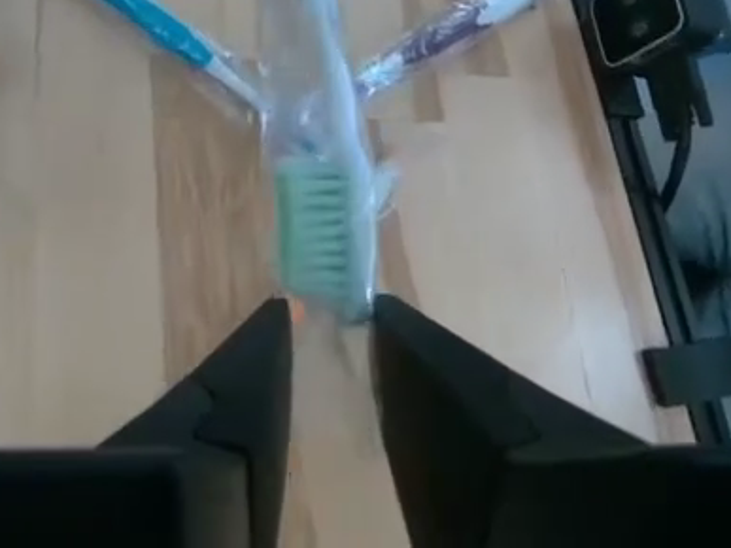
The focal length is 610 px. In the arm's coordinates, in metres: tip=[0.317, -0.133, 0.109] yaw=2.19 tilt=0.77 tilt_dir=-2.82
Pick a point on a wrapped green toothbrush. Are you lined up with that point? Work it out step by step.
Wrapped green toothbrush: pixel (318, 208)
Where the gripper would land if lowered straight down: (334, 320)
Error right in the image ≈ -0.007 m
Error up in the image ≈ 0.016 m
Image right, in the arm's axes = (cos(yaw), sin(yaw)) = (cos(2.19), sin(2.19)) = (-0.580, 0.814)
Image up, in the arm's axes = (-sin(yaw), cos(yaw)) = (-0.814, -0.580)
Move = error right · image right + error up · image up = -0.007 · (-0.580, 0.814) + 0.016 · (-0.814, -0.580) = (-0.009, -0.015) m
New position = tip + move = (0.317, -0.133) + (-0.009, -0.015) = (0.308, -0.148) m
Distance to move = √((-0.009)² + (-0.015)²) = 0.017 m
Lined up (within 0.02 m)? 0.017 < 0.02, so yes
